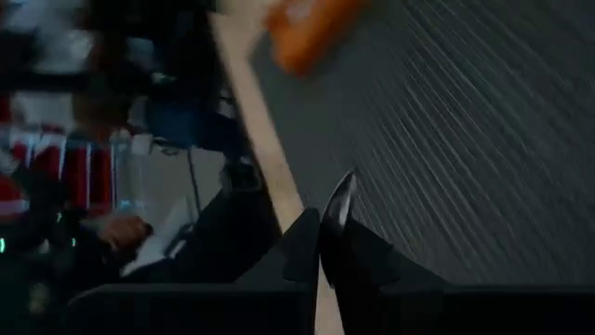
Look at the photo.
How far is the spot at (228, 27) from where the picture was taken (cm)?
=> 51.1 cm.
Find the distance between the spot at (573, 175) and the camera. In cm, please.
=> 15.6 cm.
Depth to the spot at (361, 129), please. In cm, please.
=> 27.4 cm.
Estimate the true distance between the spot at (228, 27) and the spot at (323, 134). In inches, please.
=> 12.6 in.
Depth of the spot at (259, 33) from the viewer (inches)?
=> 16.7 in.
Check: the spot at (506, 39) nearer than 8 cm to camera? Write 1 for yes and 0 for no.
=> 0
